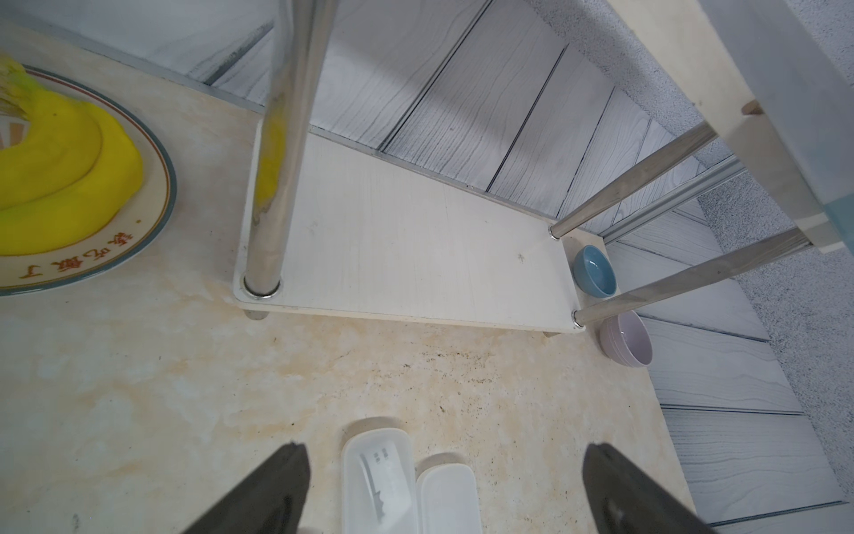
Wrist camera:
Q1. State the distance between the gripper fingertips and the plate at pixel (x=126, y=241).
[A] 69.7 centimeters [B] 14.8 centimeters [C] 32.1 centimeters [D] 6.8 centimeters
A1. [C] 32.1 centimeters

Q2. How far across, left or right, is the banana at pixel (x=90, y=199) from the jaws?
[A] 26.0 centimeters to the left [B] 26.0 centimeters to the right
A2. [A] 26.0 centimeters to the left

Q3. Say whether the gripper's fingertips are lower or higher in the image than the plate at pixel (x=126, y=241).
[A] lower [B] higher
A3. [A] lower

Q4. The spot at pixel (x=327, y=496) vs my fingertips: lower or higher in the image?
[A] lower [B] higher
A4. [A] lower

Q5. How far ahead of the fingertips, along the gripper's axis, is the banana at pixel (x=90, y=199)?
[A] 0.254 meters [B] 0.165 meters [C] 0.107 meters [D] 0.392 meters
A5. [B] 0.165 meters

